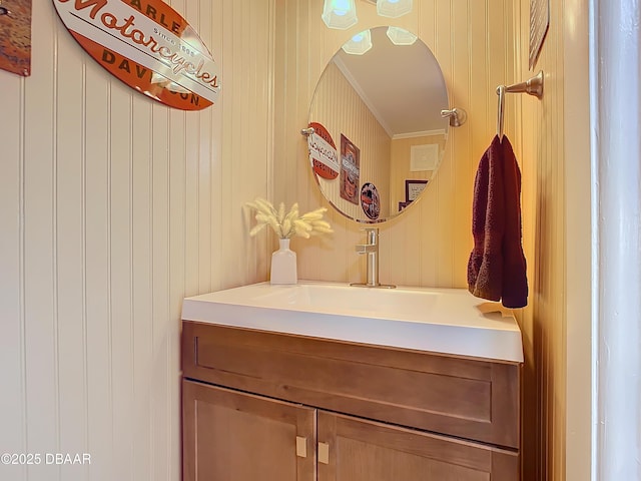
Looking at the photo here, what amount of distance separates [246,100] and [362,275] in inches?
31.8

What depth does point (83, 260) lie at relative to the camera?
0.81 metres

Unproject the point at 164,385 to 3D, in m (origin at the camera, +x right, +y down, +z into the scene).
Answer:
(-0.45, 0.42, 1.01)

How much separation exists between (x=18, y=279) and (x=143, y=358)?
0.37 metres

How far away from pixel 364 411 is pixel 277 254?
2.23 feet

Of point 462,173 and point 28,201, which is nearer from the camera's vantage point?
point 28,201

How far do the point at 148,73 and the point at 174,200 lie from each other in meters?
0.35

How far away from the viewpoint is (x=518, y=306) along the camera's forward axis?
0.78 meters

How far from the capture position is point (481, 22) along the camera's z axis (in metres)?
1.19

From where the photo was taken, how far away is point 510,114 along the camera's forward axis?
1144 mm

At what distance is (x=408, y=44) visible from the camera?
1.27 metres

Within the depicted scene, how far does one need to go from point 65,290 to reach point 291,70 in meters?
1.19

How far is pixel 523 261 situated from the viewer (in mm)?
792

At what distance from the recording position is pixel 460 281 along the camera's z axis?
122 centimetres

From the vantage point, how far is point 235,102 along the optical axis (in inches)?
50.8

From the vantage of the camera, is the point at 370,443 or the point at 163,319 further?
the point at 163,319

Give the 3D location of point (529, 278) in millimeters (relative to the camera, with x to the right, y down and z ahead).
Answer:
(577, 104, 970)

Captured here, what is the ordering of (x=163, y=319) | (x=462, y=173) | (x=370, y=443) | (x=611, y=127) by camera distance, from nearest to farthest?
1. (x=611, y=127)
2. (x=370, y=443)
3. (x=163, y=319)
4. (x=462, y=173)

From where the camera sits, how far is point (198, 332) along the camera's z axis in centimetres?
102

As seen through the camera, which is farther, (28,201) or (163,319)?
(163,319)

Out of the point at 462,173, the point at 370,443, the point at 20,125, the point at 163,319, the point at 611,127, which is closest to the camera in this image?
the point at 611,127

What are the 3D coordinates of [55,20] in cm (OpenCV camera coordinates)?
(-57, -47, 75)

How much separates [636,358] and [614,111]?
0.88ft
